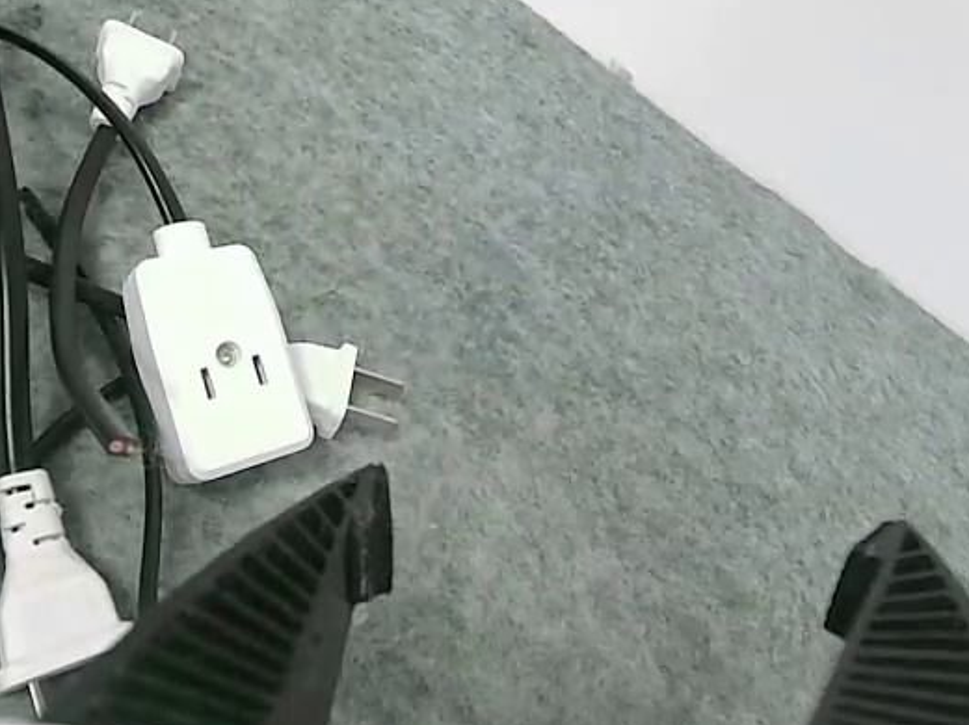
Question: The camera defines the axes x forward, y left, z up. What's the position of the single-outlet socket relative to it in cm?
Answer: (19.9, 5.6, -0.9)

